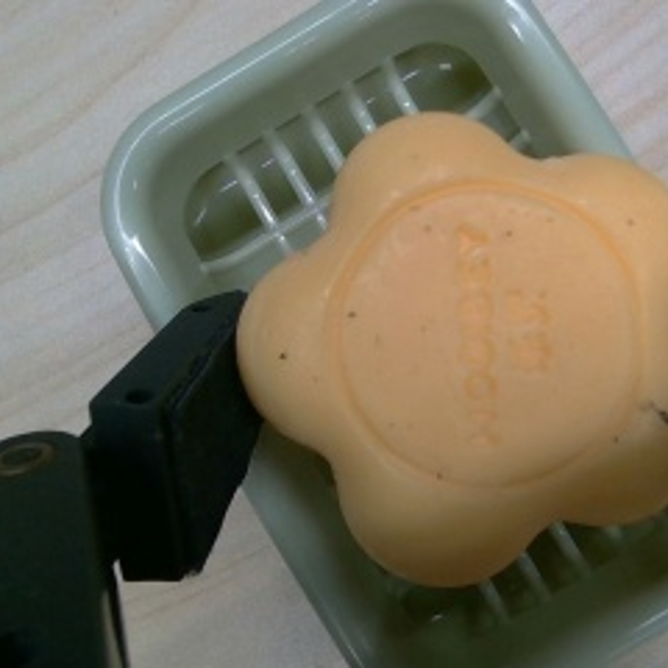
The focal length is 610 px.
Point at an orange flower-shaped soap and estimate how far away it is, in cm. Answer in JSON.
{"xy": [474, 340], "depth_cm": 7.4}
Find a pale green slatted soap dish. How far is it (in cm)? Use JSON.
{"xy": [171, 154], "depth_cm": 10.8}
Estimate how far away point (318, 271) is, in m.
0.078
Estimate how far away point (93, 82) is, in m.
0.139
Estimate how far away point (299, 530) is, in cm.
10.0
